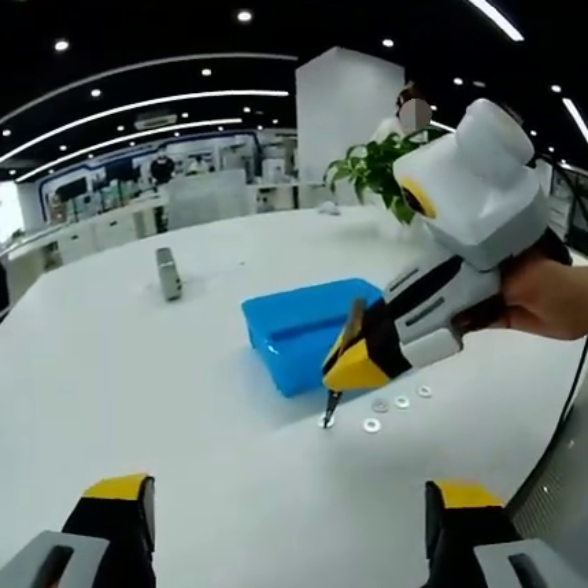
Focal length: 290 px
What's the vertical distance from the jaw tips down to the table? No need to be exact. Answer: 94 millimetres
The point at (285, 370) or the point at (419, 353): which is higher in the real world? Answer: the point at (419, 353)
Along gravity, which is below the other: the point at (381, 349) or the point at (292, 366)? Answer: the point at (292, 366)
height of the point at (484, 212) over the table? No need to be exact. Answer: 194 millimetres
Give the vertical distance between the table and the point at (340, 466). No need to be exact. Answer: 0 millimetres
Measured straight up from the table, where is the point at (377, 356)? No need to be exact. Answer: 102 millimetres
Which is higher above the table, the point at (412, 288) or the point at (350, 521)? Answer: the point at (412, 288)
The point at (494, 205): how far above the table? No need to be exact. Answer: 199 millimetres
